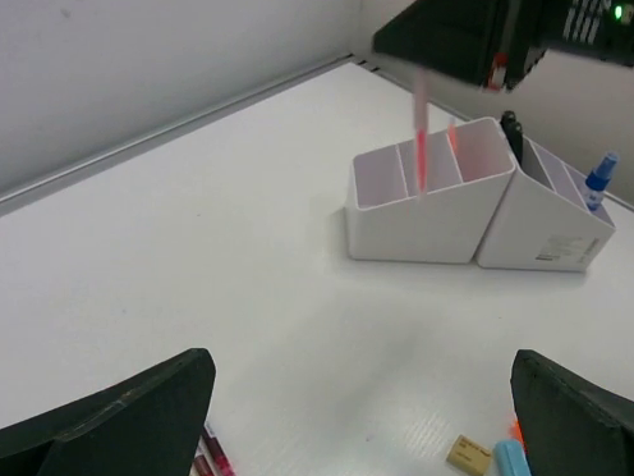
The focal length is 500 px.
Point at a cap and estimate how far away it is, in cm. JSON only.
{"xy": [598, 177], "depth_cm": 54.3}
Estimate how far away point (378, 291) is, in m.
0.522
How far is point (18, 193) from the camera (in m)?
0.541
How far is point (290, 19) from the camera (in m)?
0.770
